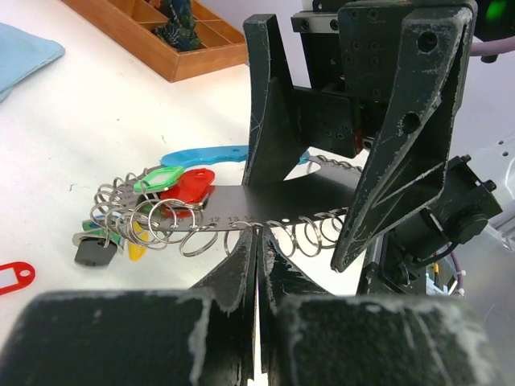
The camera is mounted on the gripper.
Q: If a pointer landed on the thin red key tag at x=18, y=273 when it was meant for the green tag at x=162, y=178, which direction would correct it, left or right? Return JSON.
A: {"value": "right"}
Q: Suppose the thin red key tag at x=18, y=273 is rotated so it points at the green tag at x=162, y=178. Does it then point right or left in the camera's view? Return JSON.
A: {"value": "right"}
